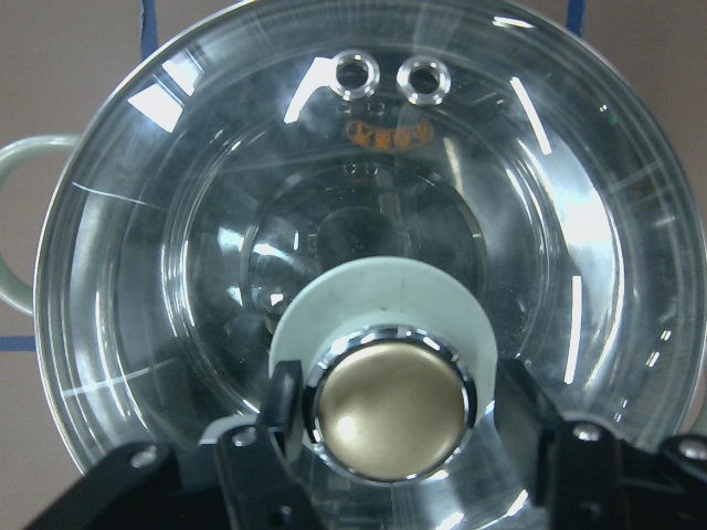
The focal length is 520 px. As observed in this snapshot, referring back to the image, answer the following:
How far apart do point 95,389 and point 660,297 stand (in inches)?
8.34

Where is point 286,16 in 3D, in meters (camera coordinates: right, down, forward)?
(-0.025, -0.080, 0.167)

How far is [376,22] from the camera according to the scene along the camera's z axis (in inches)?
6.69

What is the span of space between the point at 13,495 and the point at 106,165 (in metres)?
0.302

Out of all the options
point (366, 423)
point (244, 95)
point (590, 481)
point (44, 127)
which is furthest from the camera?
point (44, 127)

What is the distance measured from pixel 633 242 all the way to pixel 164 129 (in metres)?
0.170

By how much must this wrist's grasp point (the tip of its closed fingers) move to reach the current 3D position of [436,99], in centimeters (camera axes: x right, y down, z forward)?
(1.3, -9.3, 1.4)

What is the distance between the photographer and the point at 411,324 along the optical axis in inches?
5.43

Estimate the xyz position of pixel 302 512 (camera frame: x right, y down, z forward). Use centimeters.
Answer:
(-0.9, 3.8, 7.9)

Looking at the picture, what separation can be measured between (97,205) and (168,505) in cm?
11.5

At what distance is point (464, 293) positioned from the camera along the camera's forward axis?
0.153 metres

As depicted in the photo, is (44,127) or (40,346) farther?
(44,127)

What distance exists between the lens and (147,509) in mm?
95

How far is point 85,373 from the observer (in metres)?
0.191

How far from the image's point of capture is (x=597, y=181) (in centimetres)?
18.5

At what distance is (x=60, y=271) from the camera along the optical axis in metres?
0.180

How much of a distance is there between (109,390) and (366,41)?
159 mm

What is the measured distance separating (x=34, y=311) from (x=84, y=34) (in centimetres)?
18.4

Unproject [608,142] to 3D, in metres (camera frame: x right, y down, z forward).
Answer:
(0.084, -0.041, 0.177)

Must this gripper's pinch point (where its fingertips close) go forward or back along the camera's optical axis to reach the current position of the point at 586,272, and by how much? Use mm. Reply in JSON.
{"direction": "forward", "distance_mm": 39}

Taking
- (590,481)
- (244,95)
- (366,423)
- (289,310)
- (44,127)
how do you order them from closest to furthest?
(590,481) → (366,423) → (289,310) → (244,95) → (44,127)

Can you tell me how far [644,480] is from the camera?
3.96 inches

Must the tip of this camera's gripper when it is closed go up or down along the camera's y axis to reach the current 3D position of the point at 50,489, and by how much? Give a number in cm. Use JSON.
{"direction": "down", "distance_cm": 11.6}

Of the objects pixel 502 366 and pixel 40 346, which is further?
pixel 40 346

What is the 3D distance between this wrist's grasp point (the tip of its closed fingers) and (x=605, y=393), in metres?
0.097

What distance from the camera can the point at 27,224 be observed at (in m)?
0.309

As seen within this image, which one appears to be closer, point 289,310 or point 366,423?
point 366,423
